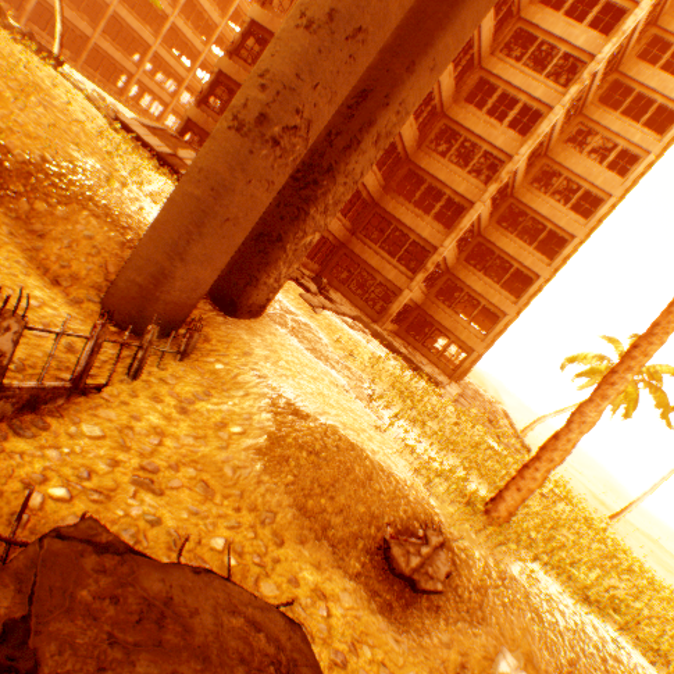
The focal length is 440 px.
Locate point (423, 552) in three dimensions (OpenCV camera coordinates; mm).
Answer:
(1378, 3489, 7106)

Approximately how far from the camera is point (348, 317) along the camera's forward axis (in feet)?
68.5

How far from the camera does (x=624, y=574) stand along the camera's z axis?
48.0ft

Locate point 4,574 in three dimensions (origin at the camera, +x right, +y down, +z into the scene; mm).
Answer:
(-2202, 1574, 2800)

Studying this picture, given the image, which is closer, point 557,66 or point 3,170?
point 3,170

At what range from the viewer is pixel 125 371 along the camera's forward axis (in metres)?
7.60

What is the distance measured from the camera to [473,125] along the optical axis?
2526 cm

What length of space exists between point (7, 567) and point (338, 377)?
31.9 feet

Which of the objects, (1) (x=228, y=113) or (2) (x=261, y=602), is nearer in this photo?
(2) (x=261, y=602)

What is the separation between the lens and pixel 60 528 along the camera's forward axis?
3.54 meters

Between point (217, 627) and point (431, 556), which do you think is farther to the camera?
point (431, 556)

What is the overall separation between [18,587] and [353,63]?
906 centimetres

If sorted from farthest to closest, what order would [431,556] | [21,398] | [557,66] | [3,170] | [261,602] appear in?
[557,66] → [3,170] → [431,556] → [21,398] → [261,602]

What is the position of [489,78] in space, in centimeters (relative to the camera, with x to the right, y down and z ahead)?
(831, -1412, 2532)

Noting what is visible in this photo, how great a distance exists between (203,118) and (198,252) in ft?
64.5

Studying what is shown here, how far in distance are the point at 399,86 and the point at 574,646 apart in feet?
39.0

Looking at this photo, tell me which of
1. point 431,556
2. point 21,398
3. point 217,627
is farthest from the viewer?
point 431,556

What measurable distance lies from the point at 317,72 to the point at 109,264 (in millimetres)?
6074

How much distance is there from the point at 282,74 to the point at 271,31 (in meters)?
19.6

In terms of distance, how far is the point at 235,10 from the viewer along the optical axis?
49.2 metres

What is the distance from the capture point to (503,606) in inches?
297

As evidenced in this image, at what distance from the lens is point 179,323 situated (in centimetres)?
955

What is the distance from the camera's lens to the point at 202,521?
18.6 ft
